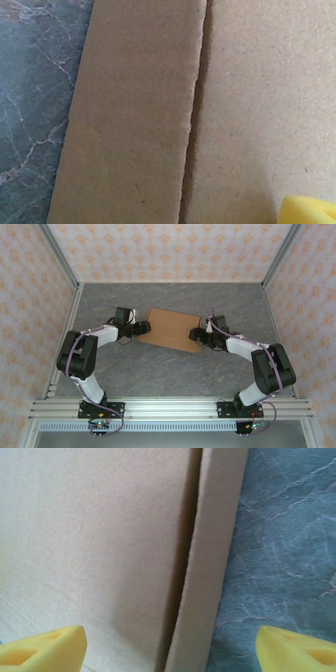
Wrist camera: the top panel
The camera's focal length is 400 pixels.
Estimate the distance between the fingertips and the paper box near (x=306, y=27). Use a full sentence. The separation between the fingertips and the paper box near (x=306, y=27) measures 0.067 meters.
